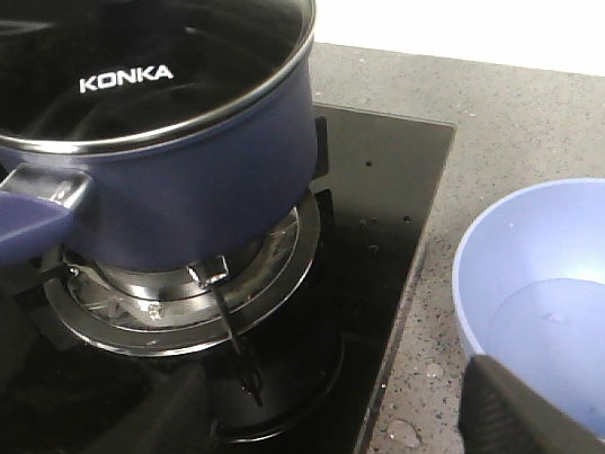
**If the burner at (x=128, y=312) switched sides relative to the gripper, would it end up on the camera's right?**
Yes

**To push the burner toward the gripper, which side of it should your hand go on, left or right, as seen from the camera?**
Left

